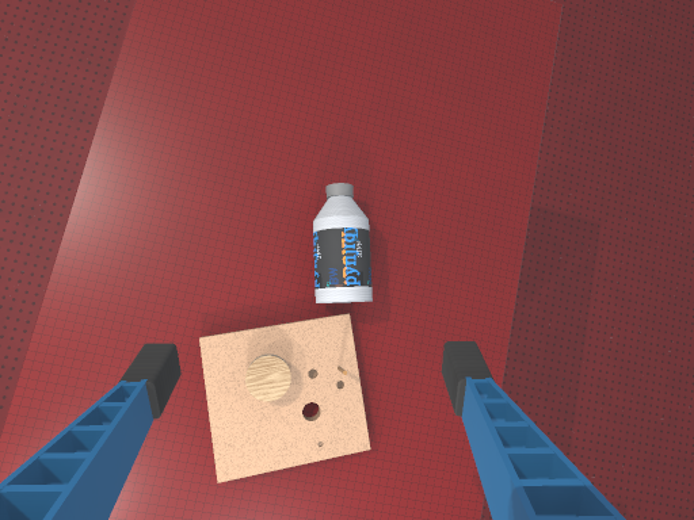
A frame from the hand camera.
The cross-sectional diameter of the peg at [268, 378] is 4.6 centimeters.
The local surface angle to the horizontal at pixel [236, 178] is 0 degrees.
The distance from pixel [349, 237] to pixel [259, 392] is 18.1 centimeters.
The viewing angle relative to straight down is 12 degrees.
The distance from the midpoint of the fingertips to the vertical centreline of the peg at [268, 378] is 5.3 centimeters.
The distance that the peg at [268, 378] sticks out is 2.1 centimeters.
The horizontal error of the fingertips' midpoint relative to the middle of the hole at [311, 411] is 9.7 centimeters.
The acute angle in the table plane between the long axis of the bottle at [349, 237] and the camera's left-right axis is 88 degrees.
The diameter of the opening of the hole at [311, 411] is 2.0 centimeters.
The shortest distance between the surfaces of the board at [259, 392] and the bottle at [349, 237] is 1.3 centimeters.
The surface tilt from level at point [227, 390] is 0 degrees.
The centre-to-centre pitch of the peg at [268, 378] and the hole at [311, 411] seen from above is 6.0 centimeters.
